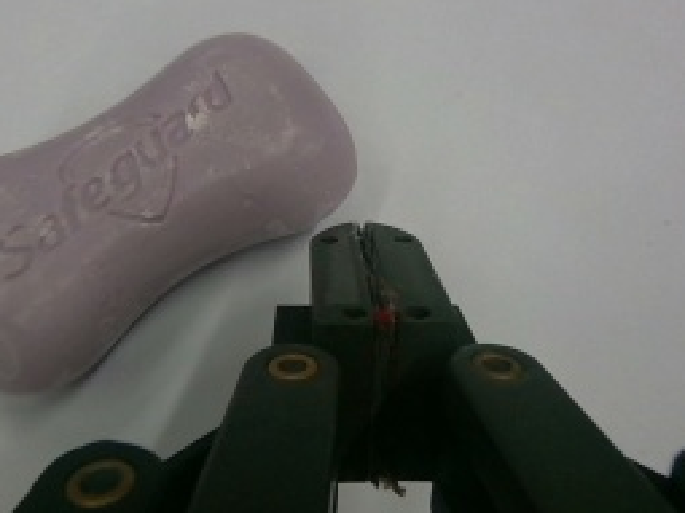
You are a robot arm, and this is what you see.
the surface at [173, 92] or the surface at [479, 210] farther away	The surface at [479, 210].
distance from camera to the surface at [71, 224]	107 mm.
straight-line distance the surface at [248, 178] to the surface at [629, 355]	98 mm.
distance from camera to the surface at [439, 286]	90 mm.
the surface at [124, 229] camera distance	110 mm.
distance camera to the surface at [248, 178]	118 mm.
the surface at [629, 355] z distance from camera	141 mm.
